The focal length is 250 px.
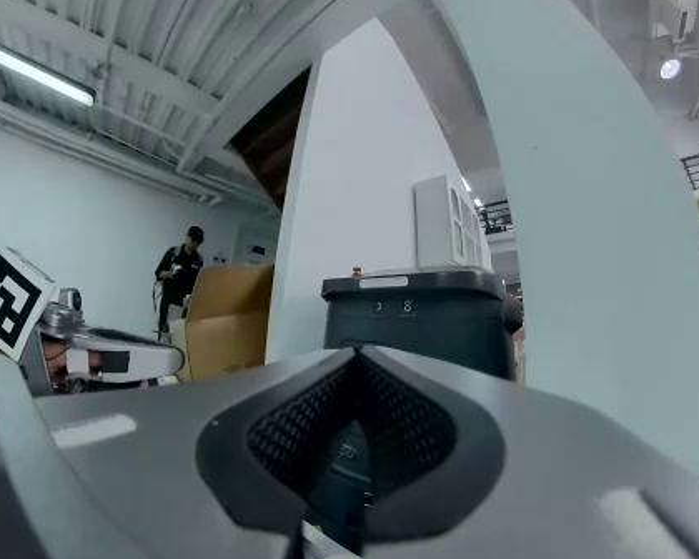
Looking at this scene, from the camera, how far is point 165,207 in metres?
2.92

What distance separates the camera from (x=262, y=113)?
6.267 ft

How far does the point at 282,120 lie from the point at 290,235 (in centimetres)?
147.5

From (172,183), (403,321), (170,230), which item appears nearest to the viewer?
(403,321)

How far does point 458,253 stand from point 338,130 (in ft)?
3.61

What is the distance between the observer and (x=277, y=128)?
1.92 metres

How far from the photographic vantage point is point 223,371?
0.97 m

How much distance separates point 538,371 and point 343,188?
44.74 inches

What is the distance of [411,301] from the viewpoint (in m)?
0.64

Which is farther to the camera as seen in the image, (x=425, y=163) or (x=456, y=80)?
(x=456, y=80)

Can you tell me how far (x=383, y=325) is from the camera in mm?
673

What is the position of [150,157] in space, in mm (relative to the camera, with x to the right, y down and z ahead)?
(-2670, -1473, 2580)

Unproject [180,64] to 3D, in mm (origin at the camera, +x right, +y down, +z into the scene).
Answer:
(-1430, -1662, 1356)

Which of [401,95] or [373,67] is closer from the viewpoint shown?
[373,67]

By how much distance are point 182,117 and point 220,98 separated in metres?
0.61

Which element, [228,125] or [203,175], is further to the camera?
[203,175]

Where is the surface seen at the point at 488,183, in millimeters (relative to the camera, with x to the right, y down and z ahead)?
(3445, -2245, 5375)

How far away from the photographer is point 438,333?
23.23 inches

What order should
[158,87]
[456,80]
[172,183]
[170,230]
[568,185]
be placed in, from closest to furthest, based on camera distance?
[568,185] < [158,87] < [172,183] < [170,230] < [456,80]

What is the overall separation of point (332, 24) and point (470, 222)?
6.091 feet

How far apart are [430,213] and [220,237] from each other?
3115 mm

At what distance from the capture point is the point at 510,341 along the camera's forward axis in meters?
0.57

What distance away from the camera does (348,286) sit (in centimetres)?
70.6
